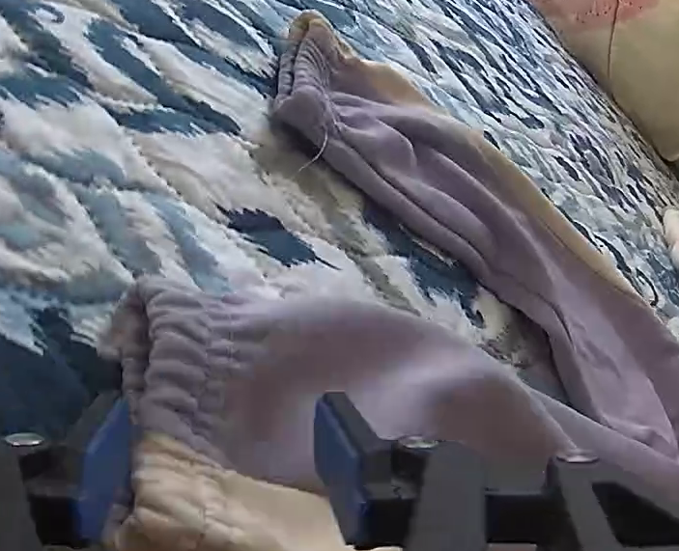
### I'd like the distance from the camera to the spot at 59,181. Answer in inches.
It's 7.9 inches away.

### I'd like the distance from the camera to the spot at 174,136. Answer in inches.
It's 9.7 inches away.

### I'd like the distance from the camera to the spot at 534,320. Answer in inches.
It's 14.3 inches away.

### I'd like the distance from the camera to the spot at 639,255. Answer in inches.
It's 25.7 inches away.

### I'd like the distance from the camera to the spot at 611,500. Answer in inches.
It's 3.6 inches away.

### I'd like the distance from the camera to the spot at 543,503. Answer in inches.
It's 3.7 inches away.

